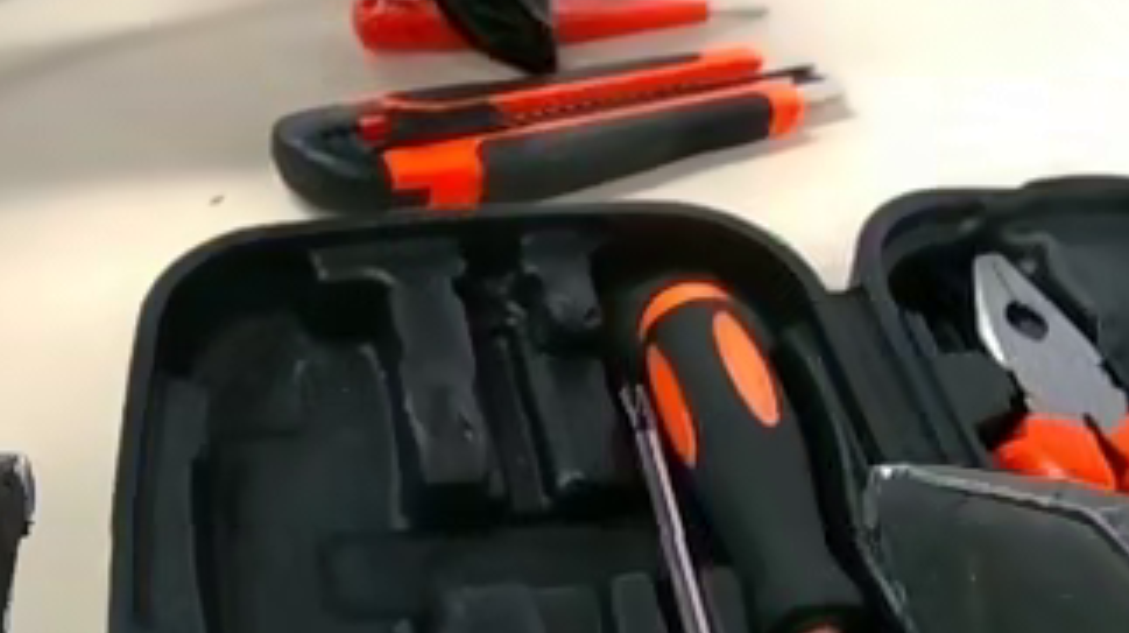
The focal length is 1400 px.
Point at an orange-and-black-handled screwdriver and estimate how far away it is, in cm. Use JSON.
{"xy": [707, 354], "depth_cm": 27.1}
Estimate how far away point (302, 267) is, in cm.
28.8
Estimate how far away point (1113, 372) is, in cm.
27.8
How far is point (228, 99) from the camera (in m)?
0.359
